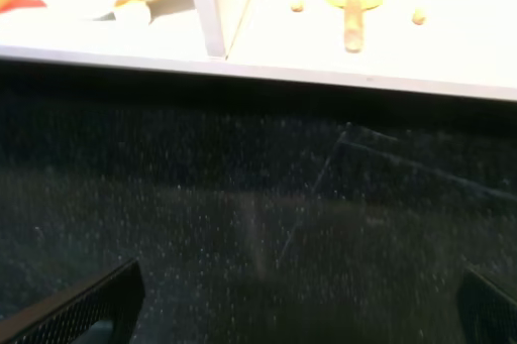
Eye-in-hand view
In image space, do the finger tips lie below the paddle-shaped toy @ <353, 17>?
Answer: yes
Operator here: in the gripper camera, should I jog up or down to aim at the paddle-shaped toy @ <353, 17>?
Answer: up
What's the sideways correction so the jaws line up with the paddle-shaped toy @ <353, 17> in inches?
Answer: 1.3 inches right
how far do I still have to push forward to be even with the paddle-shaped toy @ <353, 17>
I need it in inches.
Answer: about 6.5 inches
